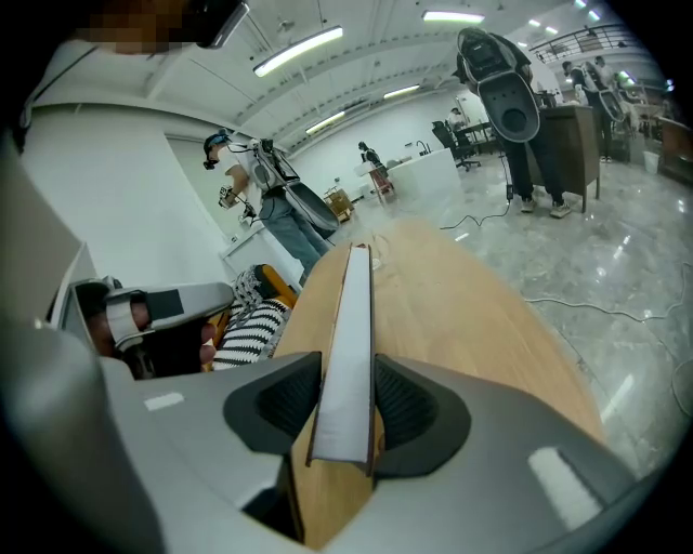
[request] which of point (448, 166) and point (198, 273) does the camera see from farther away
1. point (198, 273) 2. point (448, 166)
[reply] 2
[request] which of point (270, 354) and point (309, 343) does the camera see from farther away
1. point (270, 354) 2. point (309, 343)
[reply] 1
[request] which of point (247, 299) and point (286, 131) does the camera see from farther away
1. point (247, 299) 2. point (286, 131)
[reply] 2
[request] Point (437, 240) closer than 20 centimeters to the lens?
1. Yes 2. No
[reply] 2
